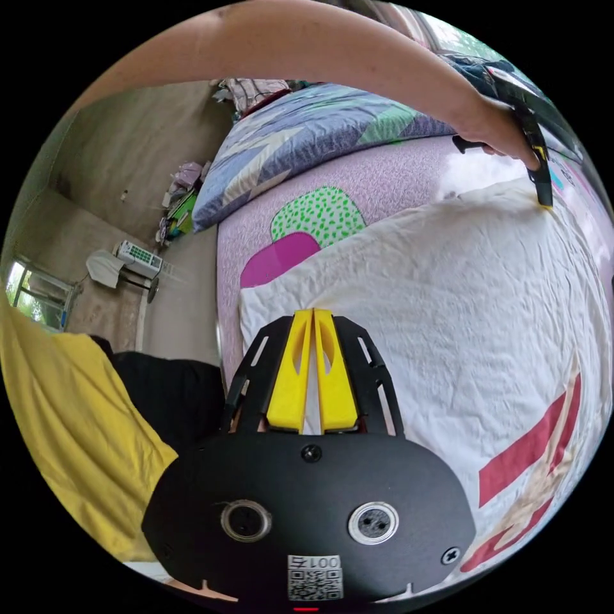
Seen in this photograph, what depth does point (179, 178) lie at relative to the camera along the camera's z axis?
51.30 inches
